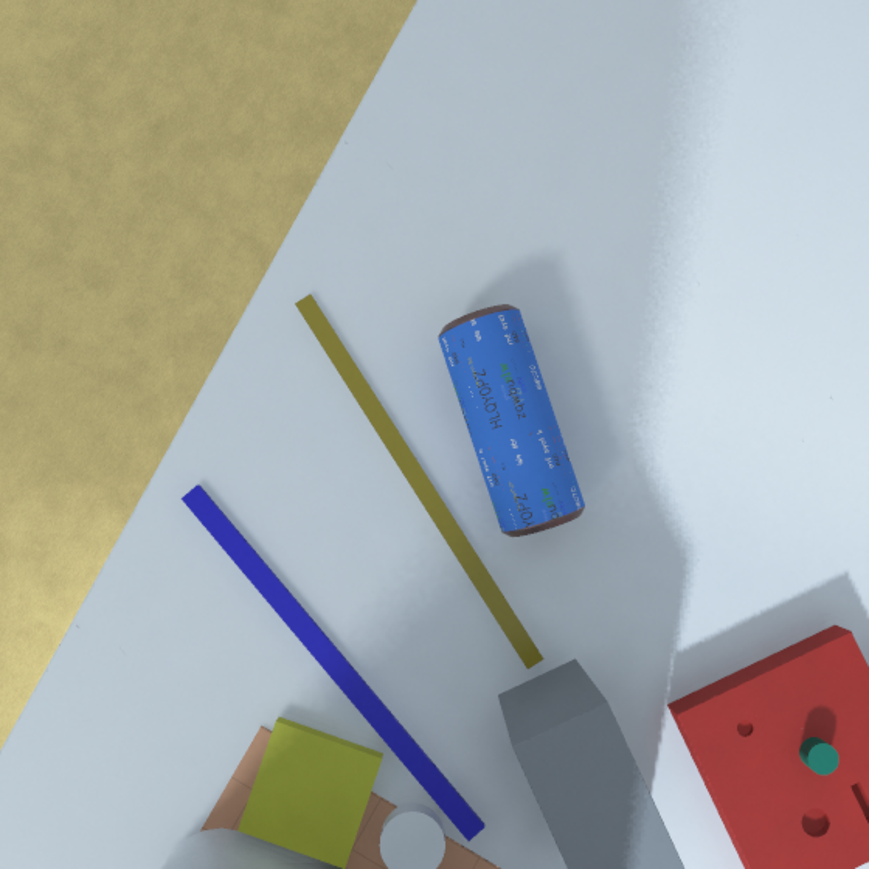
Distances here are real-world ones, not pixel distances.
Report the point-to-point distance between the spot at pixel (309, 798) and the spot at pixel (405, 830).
about 6.3 centimetres
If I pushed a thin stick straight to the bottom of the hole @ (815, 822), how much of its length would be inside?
about 0.5 centimetres
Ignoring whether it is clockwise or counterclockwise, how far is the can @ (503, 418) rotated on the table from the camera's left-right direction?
about 72 degrees
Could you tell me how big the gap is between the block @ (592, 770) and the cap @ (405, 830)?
about 6.5 centimetres
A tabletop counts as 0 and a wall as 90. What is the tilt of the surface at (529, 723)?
about 90 degrees
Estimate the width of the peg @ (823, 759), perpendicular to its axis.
about 1.9 centimetres
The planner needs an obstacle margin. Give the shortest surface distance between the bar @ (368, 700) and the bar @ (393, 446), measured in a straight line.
about 8.4 centimetres
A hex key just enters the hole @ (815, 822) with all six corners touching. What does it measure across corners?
about 1.7 centimetres
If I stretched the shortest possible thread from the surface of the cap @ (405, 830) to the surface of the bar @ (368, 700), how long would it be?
about 0.5 centimetres
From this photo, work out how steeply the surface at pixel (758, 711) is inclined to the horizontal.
about 0 degrees
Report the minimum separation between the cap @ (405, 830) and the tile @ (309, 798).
about 1.4 centimetres
